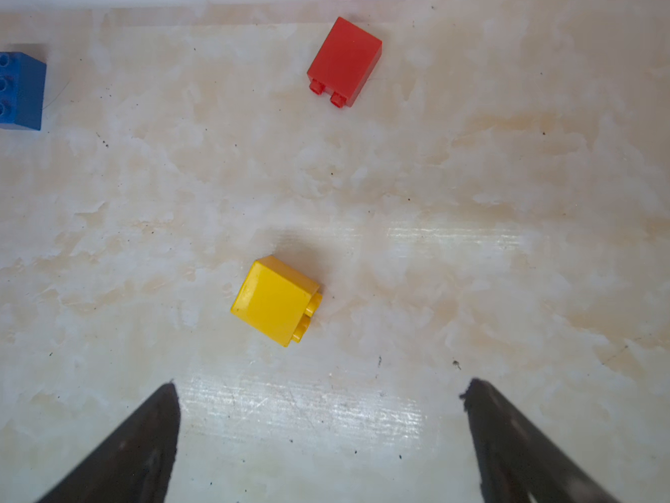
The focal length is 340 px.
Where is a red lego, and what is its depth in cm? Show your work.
Location: (350, 53)
Endpoints: (319, 50), (367, 78)
Apparent span = √((367 - 319)² + (78 - 50)²) = 56 px
Real span ≈ 3.4 cm
Distance from the camera = focal length · real span / apparent span = 340 · 3.4 / 56 = 20.6 cm
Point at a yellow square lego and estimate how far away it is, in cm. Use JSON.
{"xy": [279, 299], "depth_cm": 19.0}
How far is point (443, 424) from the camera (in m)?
0.205
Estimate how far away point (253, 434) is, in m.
0.221
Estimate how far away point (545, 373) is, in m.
0.198
